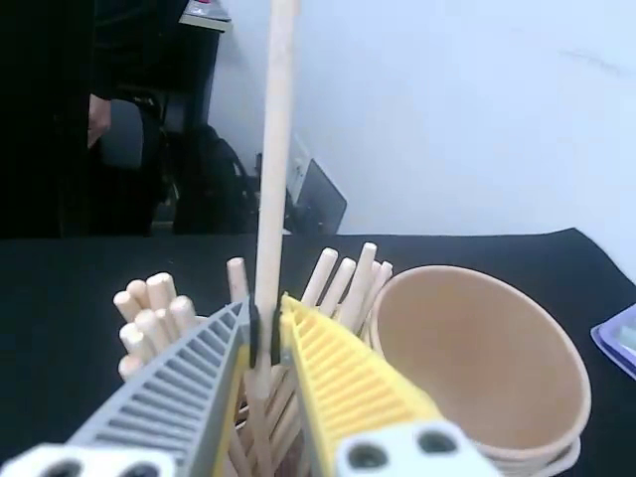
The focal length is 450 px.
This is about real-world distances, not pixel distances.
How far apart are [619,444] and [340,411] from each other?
16.96 inches

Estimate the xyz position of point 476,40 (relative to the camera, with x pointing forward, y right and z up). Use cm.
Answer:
(82.0, 30.6, 34.7)

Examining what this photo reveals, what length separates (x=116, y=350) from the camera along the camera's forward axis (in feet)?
1.11

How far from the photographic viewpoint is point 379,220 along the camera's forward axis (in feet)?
3.49

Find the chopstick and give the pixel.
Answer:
(270,190)

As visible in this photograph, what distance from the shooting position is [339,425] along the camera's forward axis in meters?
0.08

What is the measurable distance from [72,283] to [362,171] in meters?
0.82

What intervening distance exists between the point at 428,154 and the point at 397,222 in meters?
0.17

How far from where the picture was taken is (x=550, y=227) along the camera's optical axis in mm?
727

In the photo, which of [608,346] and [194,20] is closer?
[608,346]

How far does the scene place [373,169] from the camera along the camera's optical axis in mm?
1072

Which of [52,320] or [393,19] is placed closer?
[52,320]

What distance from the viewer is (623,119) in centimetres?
63.3

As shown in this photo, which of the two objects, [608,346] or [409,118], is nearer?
[608,346]

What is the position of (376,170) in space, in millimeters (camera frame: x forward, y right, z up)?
(1061, 163, 145)

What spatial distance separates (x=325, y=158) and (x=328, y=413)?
3.858 feet

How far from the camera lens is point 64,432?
0.917 feet

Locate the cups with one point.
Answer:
(477, 363)

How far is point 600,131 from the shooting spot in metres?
0.66
